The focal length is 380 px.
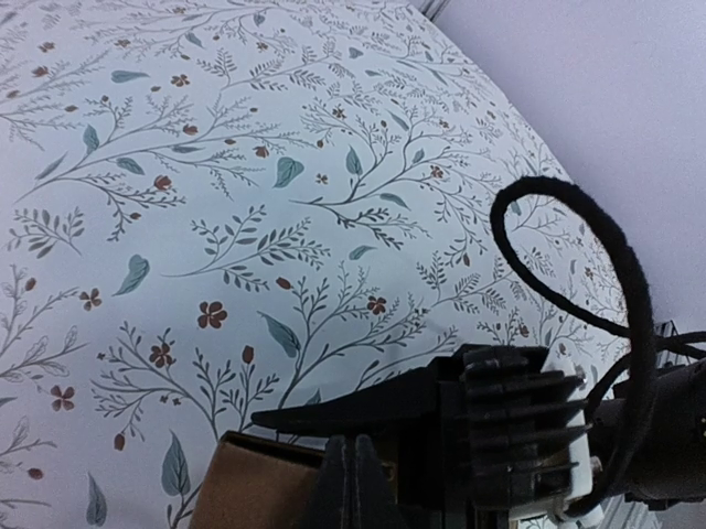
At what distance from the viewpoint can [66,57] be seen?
0.226m

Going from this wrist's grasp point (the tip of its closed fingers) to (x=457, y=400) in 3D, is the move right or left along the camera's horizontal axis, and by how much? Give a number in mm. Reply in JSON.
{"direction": "right", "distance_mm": 42}

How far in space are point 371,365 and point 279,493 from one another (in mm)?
120

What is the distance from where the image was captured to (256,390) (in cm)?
18.6

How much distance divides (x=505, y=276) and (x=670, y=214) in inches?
15.15

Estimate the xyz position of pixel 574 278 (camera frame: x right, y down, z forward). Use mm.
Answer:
(253, 22, 372)

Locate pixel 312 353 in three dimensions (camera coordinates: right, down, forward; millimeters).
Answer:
(-21, 54, 209)

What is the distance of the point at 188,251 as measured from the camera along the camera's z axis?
205mm

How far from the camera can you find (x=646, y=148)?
0.435 meters

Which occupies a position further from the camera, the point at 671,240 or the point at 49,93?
the point at 671,240

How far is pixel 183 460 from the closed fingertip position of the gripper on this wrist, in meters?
0.110

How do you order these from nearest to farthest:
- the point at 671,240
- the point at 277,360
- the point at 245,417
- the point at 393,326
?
1. the point at 245,417
2. the point at 277,360
3. the point at 393,326
4. the point at 671,240

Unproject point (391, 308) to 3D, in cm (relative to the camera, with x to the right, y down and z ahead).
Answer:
(2.8, 3.3, 24.8)

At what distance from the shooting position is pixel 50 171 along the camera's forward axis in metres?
0.184

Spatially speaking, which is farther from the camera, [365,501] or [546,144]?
[546,144]

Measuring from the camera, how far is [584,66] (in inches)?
18.49

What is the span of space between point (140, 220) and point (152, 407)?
10.8cm

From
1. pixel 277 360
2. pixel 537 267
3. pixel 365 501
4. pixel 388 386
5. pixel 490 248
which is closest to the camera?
pixel 365 501

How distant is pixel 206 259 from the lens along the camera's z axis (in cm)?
20.8

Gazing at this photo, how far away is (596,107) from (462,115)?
0.265 m

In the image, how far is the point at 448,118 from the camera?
40.9cm

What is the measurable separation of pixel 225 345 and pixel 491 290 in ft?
0.707

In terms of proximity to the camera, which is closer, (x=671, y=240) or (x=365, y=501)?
(x=365, y=501)

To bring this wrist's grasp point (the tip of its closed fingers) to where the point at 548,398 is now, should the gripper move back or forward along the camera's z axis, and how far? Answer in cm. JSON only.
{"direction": "back", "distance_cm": 2.6}

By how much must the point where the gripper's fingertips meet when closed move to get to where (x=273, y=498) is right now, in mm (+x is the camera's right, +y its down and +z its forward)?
(-26, 28, 15)

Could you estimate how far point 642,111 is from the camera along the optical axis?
1.386 feet

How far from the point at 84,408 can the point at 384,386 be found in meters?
0.145
